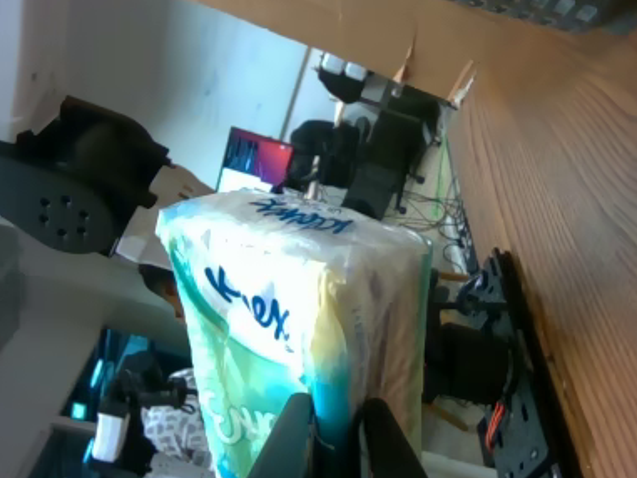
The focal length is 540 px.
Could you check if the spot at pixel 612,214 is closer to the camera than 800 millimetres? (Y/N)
Y
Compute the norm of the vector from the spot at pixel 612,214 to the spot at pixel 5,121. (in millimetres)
They're about 451 millimetres apart.
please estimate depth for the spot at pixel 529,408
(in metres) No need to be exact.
I'd estimate 0.43 metres.
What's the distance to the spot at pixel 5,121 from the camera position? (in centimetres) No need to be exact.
The depth is 35 centimetres.
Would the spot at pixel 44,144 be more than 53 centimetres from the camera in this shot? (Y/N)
N
